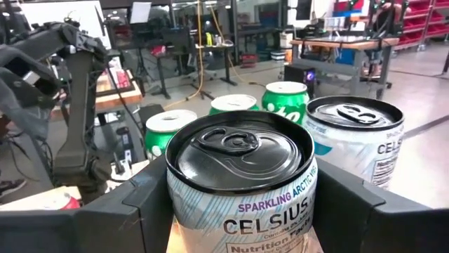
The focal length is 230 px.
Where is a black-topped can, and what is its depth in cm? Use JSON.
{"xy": [242, 164], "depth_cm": 7.8}
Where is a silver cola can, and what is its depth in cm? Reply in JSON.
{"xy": [354, 124], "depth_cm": 12.8}
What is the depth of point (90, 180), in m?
0.470
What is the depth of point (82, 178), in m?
0.457
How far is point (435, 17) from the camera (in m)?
5.240
